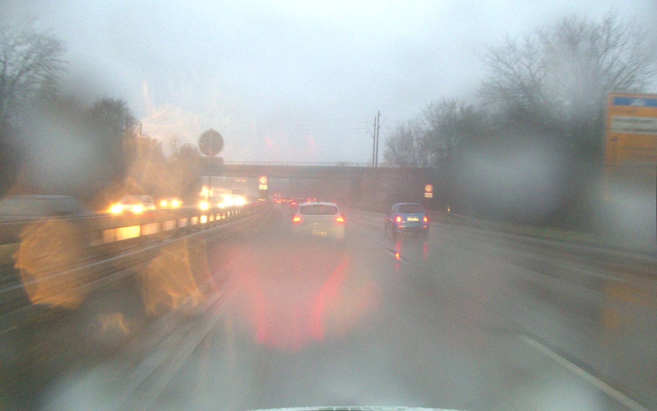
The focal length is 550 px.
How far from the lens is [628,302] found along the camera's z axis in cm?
2161

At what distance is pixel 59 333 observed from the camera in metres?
5.77

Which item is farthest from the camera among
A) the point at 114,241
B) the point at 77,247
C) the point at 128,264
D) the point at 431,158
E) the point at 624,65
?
the point at 431,158

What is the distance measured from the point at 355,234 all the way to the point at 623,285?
40.0 ft

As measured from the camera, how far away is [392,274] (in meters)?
23.6

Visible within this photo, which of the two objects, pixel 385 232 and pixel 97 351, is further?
pixel 385 232

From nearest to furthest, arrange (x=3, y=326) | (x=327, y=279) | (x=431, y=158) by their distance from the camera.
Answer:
(x=3, y=326), (x=327, y=279), (x=431, y=158)

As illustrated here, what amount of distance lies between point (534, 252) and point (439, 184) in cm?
2769

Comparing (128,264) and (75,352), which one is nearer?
(75,352)

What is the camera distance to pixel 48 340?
544cm

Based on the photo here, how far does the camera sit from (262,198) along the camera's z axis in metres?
50.2

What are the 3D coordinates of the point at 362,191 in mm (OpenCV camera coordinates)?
(856, -303, 16349)

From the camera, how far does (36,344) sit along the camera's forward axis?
17.6ft

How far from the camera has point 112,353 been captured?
5120 millimetres

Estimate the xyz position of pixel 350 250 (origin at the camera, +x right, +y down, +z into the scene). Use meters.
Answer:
(0.50, 1.36, 16.34)

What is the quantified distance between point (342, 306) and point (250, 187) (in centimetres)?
3491

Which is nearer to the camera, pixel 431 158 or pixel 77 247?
pixel 77 247

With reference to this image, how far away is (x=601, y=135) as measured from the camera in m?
22.0

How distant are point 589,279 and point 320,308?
1217cm

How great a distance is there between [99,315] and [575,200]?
20307 millimetres

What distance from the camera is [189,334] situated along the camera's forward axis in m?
6.51

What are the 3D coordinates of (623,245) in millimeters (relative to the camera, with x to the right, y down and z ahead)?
(11413, 1608, 21742)

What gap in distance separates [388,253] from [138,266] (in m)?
16.5
